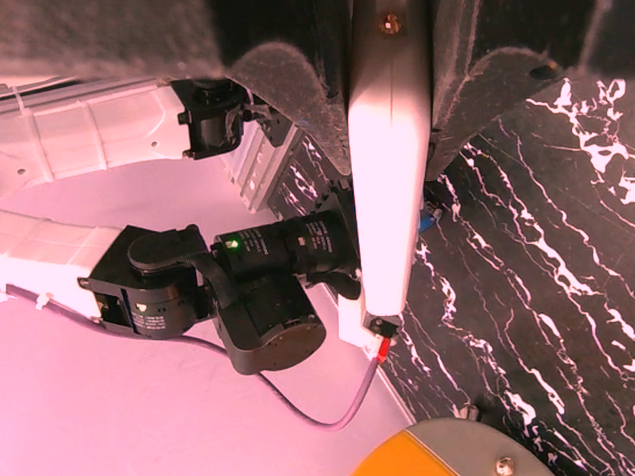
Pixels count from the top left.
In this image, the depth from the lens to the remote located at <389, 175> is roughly 4.3 inches.
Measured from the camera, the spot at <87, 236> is 16.2 inches away.
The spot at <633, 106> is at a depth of 12.1 inches.
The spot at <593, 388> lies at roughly 17.0 inches from the camera.
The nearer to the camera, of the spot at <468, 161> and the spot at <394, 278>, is the spot at <394, 278>.
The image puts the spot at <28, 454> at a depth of 25.4 inches.
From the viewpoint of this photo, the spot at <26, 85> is 20.2 inches away.
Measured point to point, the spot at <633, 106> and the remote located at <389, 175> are 11.2 inches apart.
